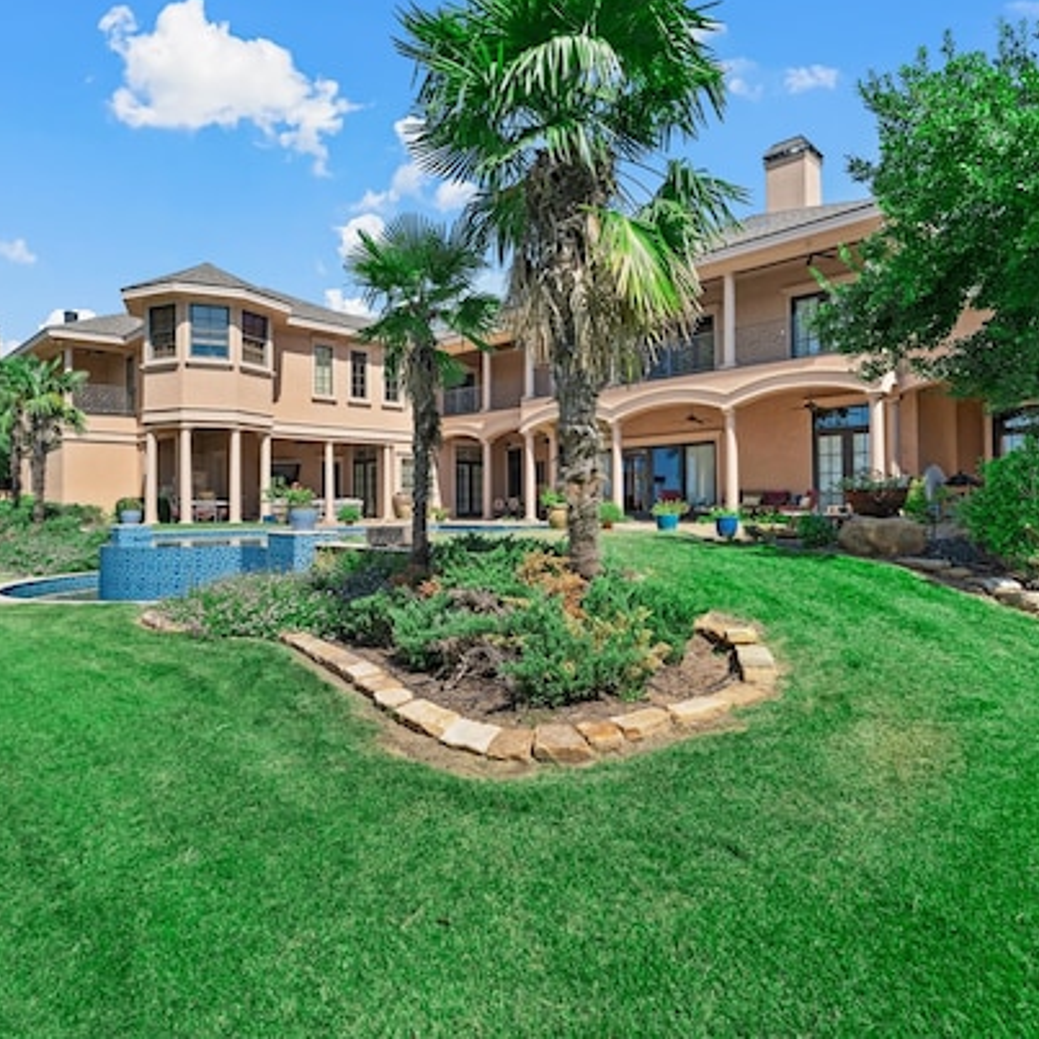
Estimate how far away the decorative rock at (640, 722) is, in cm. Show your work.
Edge pixels: (621, 730), (670, 715)
Physical size ≈ 34.1 cm
Size in pixels = √((670 - 621)² + (730 - 715)²) = 51 px
Focal length ≈ 720 px
Depth = focal length × physical size / size in pixels = 720 × 34.1 / 51 = 481.4 cm
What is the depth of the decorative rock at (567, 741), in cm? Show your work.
Edge pixels: (533, 751), (594, 753)
Physical size ≈ 38.5 cm
Size in pixels = √((594 - 533)² + (753 - 751)²) = 61 px
Depth = focal length × physical size / size in pixels = 720 × 38.5 / 61 = 454.4 cm
